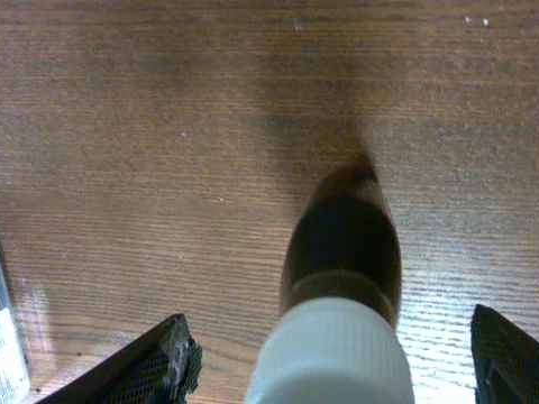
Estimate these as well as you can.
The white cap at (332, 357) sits 1.5 in from the gripper's fingertips.
